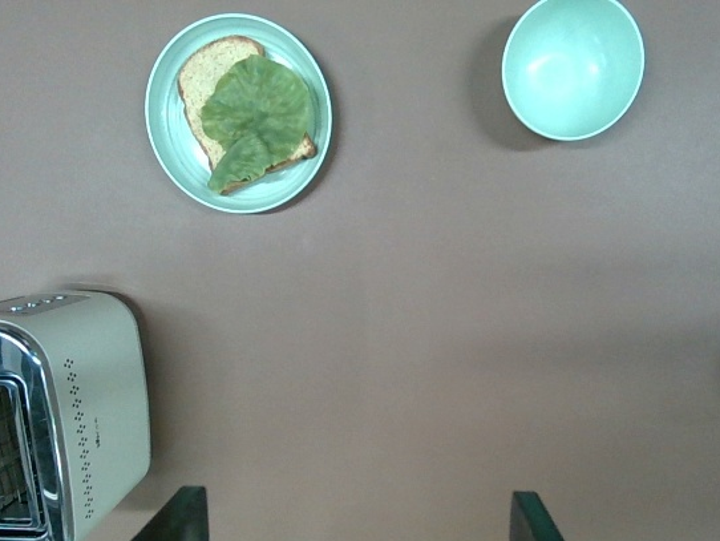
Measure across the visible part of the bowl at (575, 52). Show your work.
Physical size ≈ 13.4 cm
Opposite edges: (502, 70), (643, 70)
Size in pixels = 643 − 502 = 141 px
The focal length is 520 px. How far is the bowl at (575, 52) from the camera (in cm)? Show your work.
Distance = focal length × physical size / size in pixels = 520 × 13.4 / 141 = 49.4 cm
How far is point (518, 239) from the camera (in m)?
0.582
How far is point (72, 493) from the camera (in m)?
0.488
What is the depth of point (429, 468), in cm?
64.7
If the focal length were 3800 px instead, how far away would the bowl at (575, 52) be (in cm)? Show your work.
Distance = focal length × physical size / size in pixels = 3800 × 13.4 / 141 = 361.1 cm
